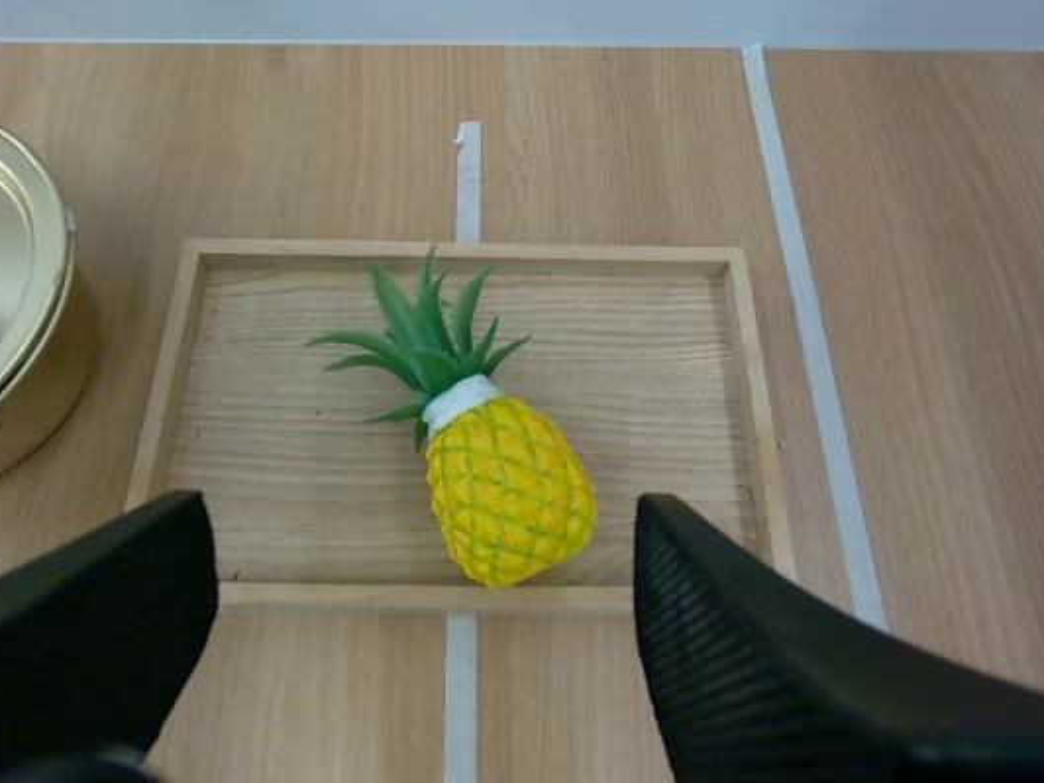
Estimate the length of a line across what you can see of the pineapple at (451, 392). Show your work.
Real span ~ 13.2 cm
Endpoints: (376, 265), (553, 566)
Span in pixels = sqrt((553 - 376)**2 + (566 - 265)**2) = 349 px
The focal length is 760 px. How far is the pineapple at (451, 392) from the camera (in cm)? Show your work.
Distance = focal length * real span / span in pixels = 760 * 13.2 / 349 = 28.7 cm
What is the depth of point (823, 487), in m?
0.333
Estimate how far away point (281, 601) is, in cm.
28.5
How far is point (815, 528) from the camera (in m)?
0.325
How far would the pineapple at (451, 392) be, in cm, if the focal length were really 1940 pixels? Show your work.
Distance = focal length * real span / span in pixels = 1940 * 13.2 / 349 = 73.4 cm
